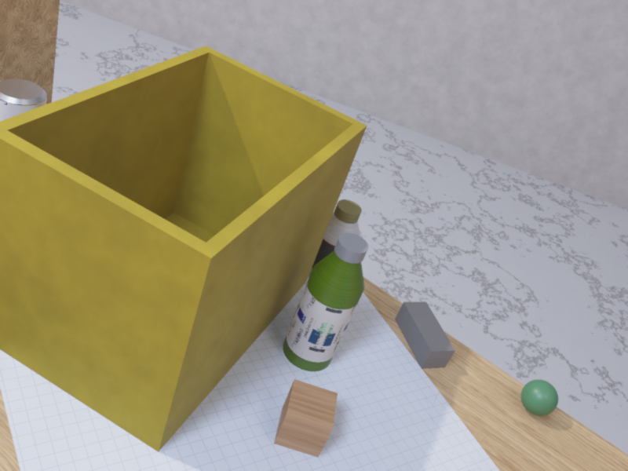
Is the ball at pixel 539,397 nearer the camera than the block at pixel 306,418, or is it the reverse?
block
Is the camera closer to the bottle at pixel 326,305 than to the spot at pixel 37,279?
Nope.
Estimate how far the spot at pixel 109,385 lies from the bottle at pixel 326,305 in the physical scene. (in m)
0.211
